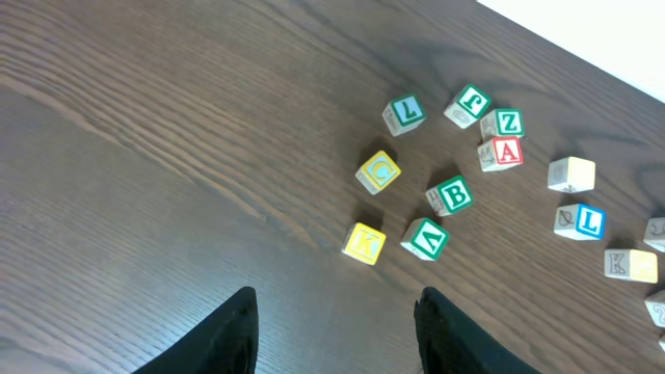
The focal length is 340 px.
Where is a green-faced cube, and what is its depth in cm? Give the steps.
Position in the image: (464, 110)
Edges: (454, 96), (480, 116)
Span in pixels = sqrt((480 - 454)**2 + (116 - 96)**2) = 33 px
True span ~ 3.3 cm
Depth = focal length * true span / span in pixels = 340 * 3.3 / 33 = 34.0 cm
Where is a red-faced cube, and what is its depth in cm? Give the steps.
Position in the image: (500, 152)
Edges: (496, 138), (503, 169)
Span in pixels = sqrt((503 - 496)**2 + (169 - 138)**2) = 32 px
True span ~ 3.2 cm
Depth = focal length * true span / span in pixels = 340 * 3.2 / 32 = 34.0 cm
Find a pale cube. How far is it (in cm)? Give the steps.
Position in the image: (572, 172)
Edges: (571, 157), (571, 192)
Span in pixels = 192 - 157 = 35 px
True span ~ 3.8 cm
Depth = focal length * true span / span in pixels = 340 * 3.8 / 35 = 36.9 cm
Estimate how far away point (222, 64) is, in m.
0.36
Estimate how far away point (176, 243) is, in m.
0.32
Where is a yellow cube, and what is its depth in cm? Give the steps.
Position in the image: (366, 239)
Edges: (347, 235), (380, 251)
Span in pixels = sqrt((380 - 347)**2 + (251 - 235)**2) = 37 px
True span ~ 3.3 cm
Depth = focal length * true span / span in pixels = 340 * 3.3 / 37 = 30.3 cm
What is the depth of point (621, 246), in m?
0.37
